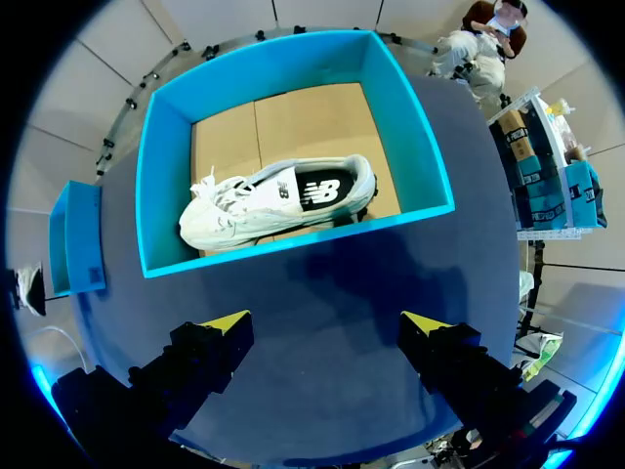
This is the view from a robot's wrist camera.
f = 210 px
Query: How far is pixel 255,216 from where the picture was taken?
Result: roughly 21.7 cm
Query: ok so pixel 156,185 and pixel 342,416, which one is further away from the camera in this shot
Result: pixel 342,416
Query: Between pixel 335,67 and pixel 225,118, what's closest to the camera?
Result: pixel 335,67
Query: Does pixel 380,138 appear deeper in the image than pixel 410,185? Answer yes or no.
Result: yes
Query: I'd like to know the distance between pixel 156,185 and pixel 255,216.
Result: roughly 18.0 cm
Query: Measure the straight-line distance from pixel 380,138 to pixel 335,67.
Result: roughly 15.8 cm
